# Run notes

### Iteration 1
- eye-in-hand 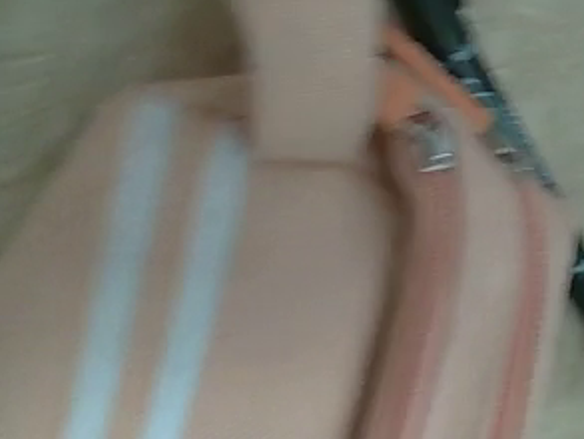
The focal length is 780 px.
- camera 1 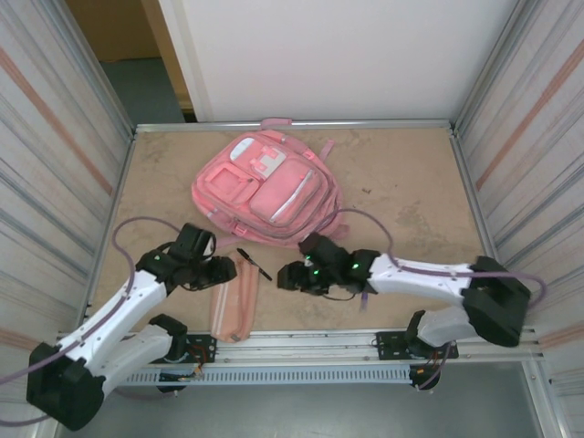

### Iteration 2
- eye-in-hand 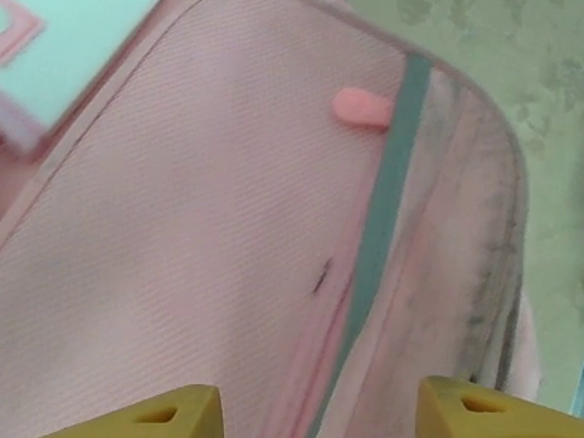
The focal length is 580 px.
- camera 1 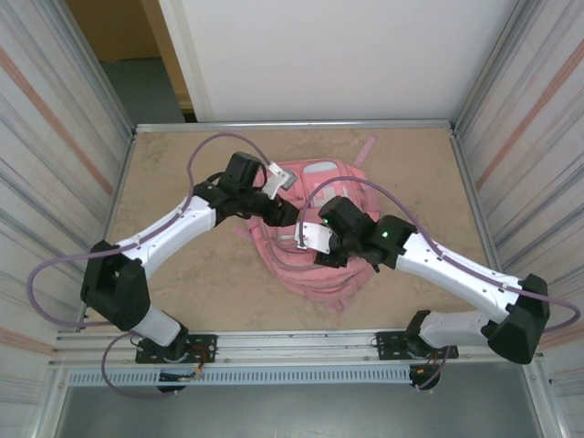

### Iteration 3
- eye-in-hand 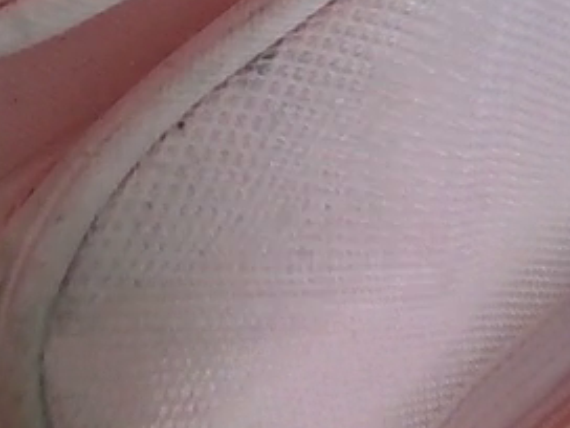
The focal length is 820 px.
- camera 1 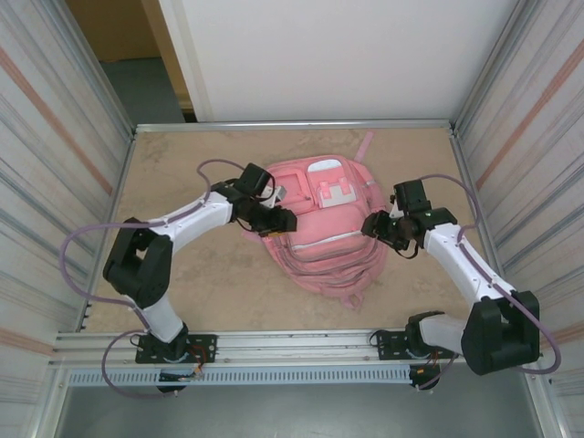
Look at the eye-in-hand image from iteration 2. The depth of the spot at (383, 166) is 23.2cm.
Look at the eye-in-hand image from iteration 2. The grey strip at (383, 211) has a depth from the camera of 22.5cm.
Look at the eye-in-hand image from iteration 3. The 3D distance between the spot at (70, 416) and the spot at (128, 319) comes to 1.3cm.
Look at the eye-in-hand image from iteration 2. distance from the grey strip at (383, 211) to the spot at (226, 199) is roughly 6.1cm
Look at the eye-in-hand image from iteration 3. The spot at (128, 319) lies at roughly 9.5cm from the camera.
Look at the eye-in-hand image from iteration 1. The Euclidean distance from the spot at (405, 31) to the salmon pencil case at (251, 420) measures 8.6cm.
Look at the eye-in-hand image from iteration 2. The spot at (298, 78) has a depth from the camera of 23.6cm.
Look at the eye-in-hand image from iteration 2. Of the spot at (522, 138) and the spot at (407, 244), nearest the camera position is the spot at (407, 244).
